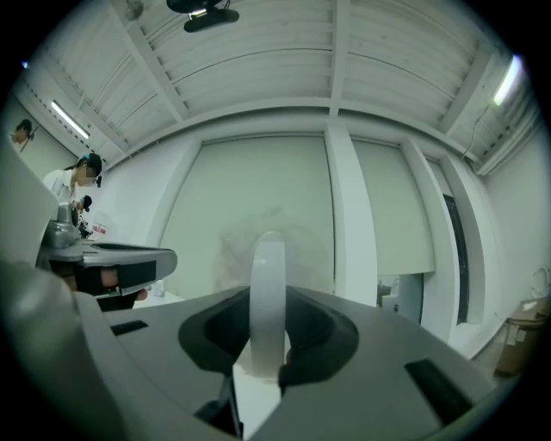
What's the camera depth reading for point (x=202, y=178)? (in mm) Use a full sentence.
The estimated depth of point (x=202, y=178) from the camera is 1243 millimetres.
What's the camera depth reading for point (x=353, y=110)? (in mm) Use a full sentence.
The estimated depth of point (x=353, y=110) from the camera is 1078 millimetres.
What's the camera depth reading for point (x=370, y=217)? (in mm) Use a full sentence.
The estimated depth of point (x=370, y=217) from the camera is 739 millimetres.
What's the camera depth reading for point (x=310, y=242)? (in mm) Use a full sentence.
The estimated depth of point (x=310, y=242) from the camera is 890 millimetres.
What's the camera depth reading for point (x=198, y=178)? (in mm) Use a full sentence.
The estimated depth of point (x=198, y=178) from the camera is 1254 millimetres.
